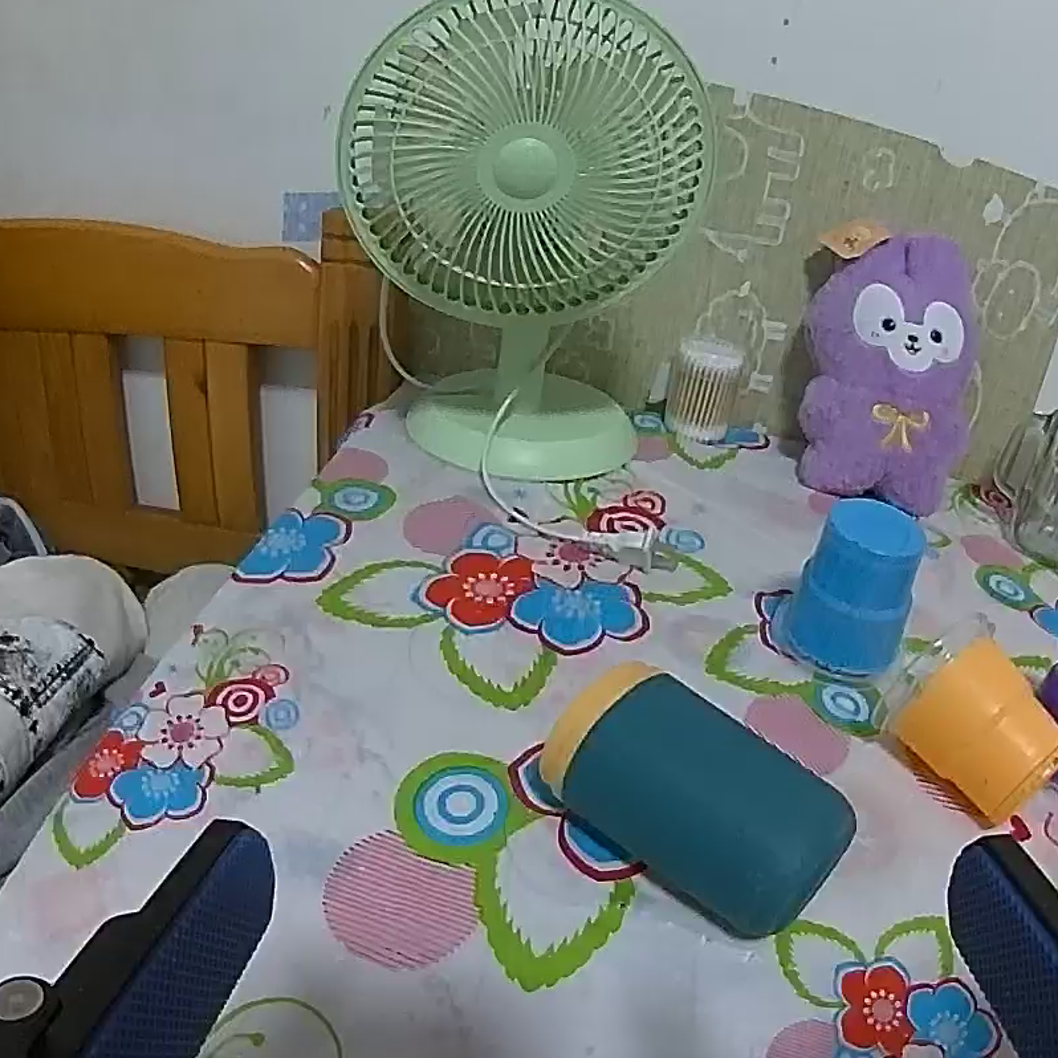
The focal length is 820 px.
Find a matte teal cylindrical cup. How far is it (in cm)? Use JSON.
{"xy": [705, 797], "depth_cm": 27.4}
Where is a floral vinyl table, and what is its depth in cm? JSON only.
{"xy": [467, 996], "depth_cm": 24.5}
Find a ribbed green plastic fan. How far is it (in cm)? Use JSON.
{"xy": [527, 227], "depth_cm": 42.2}
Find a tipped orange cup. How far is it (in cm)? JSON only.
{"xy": [977, 731], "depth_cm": 33.0}
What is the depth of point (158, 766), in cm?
29.7
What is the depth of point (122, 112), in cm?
55.2
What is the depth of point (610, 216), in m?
0.429
